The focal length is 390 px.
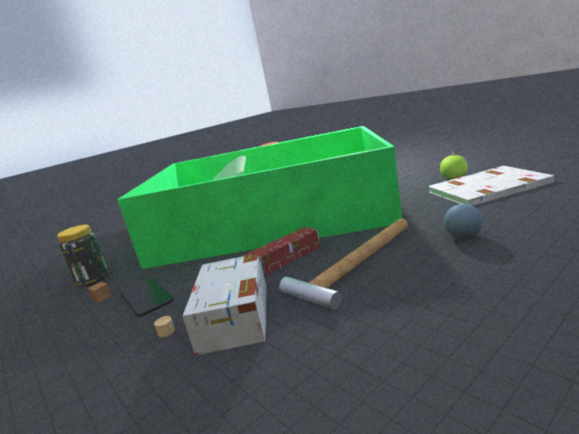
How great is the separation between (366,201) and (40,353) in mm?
658

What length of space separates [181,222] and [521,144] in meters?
1.115

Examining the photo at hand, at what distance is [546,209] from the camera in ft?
2.520

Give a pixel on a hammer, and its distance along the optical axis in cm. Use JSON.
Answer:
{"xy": [339, 270], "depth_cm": 65.6}

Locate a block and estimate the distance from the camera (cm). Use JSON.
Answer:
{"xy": [99, 292], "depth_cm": 77.0}

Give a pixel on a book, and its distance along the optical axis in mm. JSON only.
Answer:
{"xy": [489, 185], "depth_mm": 915}

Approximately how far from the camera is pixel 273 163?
3.953 ft

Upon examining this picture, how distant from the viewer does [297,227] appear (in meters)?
0.856

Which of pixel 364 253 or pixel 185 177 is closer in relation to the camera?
pixel 364 253

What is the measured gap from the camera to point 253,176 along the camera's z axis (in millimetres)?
820

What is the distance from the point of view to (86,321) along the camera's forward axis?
0.706 m

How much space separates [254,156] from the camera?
1.199 meters

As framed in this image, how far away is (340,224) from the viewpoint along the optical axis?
85.1 centimetres

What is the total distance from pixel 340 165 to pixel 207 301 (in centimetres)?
41.1

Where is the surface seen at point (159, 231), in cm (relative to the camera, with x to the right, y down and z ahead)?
(-28.9, 3.2, 86.5)

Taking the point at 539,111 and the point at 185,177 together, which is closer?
the point at 185,177

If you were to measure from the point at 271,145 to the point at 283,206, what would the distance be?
400 mm

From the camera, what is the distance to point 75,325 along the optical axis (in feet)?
2.292

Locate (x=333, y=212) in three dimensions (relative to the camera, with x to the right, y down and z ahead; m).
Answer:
(0.095, -0.010, 0.842)

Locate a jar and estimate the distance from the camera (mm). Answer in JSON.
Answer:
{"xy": [83, 255], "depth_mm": 839}

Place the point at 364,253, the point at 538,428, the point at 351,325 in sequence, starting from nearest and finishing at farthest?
the point at 538,428 → the point at 351,325 → the point at 364,253
